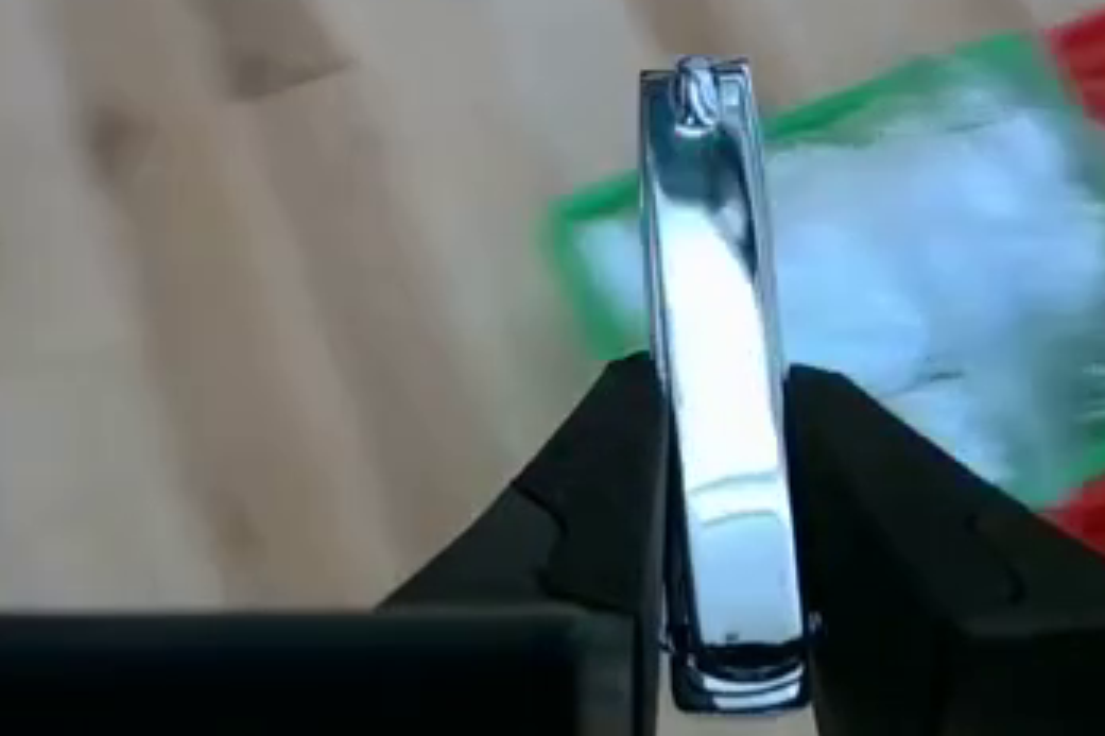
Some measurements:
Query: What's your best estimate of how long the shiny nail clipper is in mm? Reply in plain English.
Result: 67 millimeters.
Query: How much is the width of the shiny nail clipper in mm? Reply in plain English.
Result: I'd put it at 11 millimeters.
